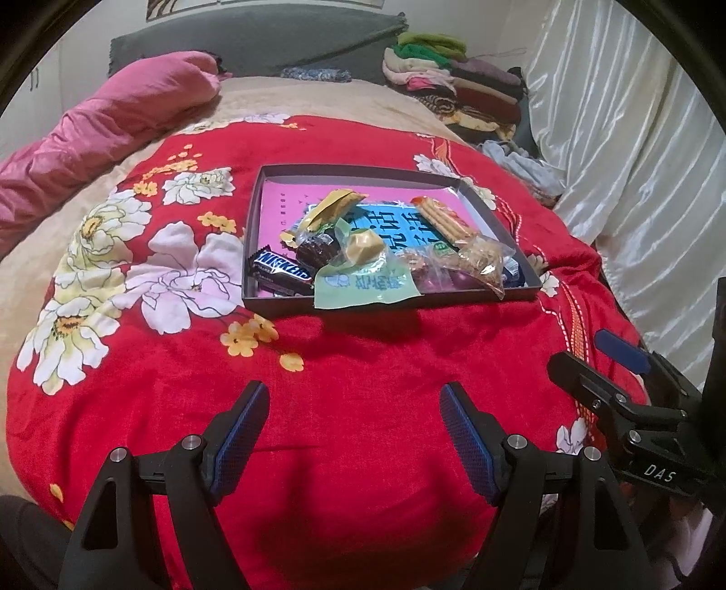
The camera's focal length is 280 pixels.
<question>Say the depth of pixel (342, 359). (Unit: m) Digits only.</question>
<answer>0.210</answer>
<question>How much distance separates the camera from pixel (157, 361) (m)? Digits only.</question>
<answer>0.168</answer>
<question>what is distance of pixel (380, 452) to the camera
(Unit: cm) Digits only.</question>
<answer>17.3</answer>
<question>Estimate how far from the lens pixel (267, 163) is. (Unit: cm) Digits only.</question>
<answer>37.9</answer>
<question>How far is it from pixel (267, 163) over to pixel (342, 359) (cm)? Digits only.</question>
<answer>34.2</answer>
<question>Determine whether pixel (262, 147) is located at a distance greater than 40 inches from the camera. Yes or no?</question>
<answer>no</answer>
